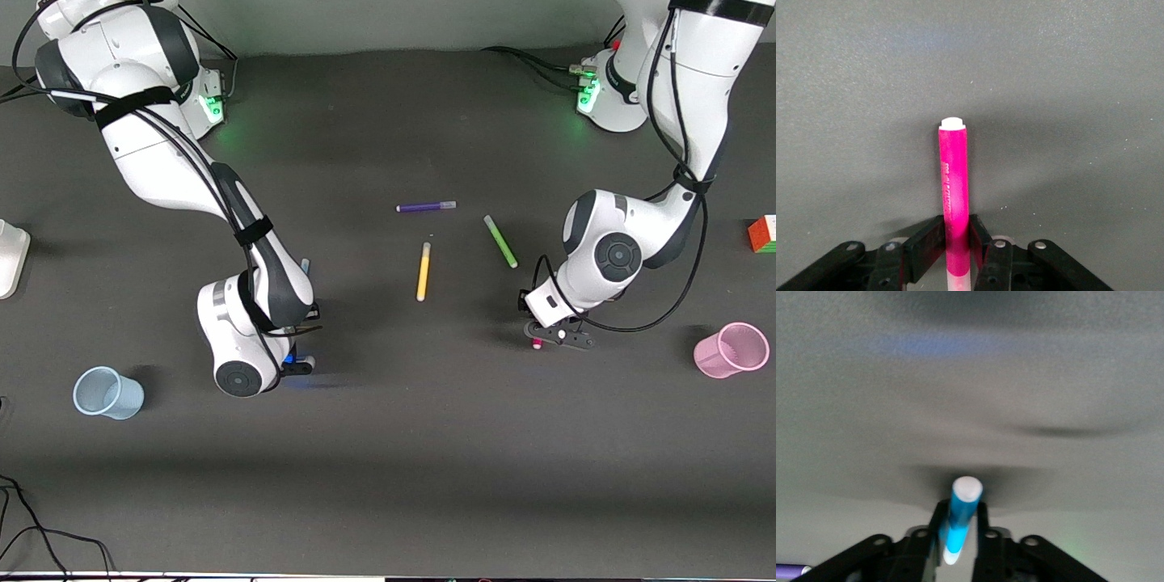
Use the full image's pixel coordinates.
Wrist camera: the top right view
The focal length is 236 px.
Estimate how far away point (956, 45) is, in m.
0.133
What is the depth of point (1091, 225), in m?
0.164
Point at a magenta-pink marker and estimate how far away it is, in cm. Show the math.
Location: (953, 181)
Edge pixels: (942, 204), (968, 203)
Span in pixels = √((968 − 942)² + (204 − 203)²) = 26 px
Physical span ≈ 1.5 cm
Depth = focal length × physical span ÷ span in pixels = 236 × 1.5 ÷ 26 = 13.6 cm
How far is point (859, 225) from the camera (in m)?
0.148
